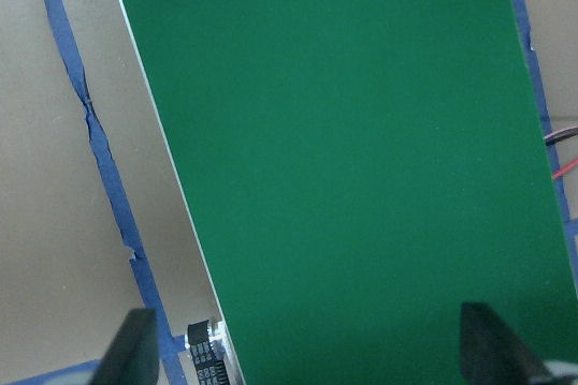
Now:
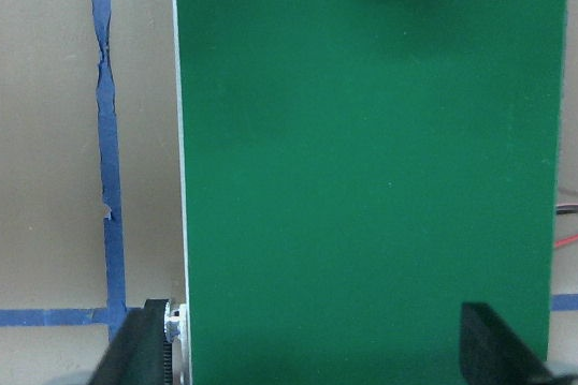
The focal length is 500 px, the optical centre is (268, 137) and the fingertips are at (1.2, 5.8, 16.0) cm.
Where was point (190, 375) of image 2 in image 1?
out of view
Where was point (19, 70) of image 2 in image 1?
[15, 143]
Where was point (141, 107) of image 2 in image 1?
[135, 147]
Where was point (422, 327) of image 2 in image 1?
[443, 285]
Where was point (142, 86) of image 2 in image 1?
[131, 127]
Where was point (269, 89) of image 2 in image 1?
[241, 98]
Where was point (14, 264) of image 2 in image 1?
[59, 324]
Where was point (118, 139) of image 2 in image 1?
[123, 183]
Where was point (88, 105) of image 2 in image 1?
[86, 159]
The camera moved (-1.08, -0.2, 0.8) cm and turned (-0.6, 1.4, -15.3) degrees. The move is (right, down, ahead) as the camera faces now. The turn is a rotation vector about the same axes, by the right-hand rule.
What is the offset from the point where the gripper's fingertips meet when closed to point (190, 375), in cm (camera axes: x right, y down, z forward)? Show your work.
Same point in image 1: out of view, so can't triangulate
Estimated depth ≈ 20.5 cm
Right of the camera = (x - centre x) × depth / focal length = (190 - 268) × 20.5 / 500 = -3.2 cm
Down from the camera = (y - centre y) × depth / focal length = (375 - 137) × 20.5 / 500 = 9.8 cm
Offset = (right, down, depth) - fingertips = (-3.2, 9.8, 20.5) - (1.2, 5.8, 16.0) = (-4.4, 4.0, 4.5) cm
Would closing now pinch that exact spot? no
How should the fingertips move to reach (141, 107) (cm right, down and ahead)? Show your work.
Same point in image 1: (135, 147)
Lens distortion: small
Corrected for the turn = (135, 147) rotated by (0.6, -1.4, 15.3) degrees = (125, 105)
Parallax in x = 125 - 141 = -16 px
Pixels from centre = 125 - 268 = -143 px
Depth = (focal length × move right - pixels from centre × move ahead) / parallax = (500 × (-1.08) - (-143) × 0.8) / (-16) = (-540 - (-114.4)) / (-16) = -425.6 / (-16) = 26.6 cm
Right of the camera = (x - centre x) × depth / focal length = (141 - 268) × 26.6 / 500 = -6.8 cm
Down from the camera = (y - centre y) × depth / focal length = (107 - 137) × 26.6 / 500 = -1.6 cm
Offset = (right, down, depth) - fingertips = (-6.8, -1.6, 26.6) - (1.2, 5.8, 16.0) = (-8.0, -7.4, 10.6) cm
Would closing now pinch that exact spot? no
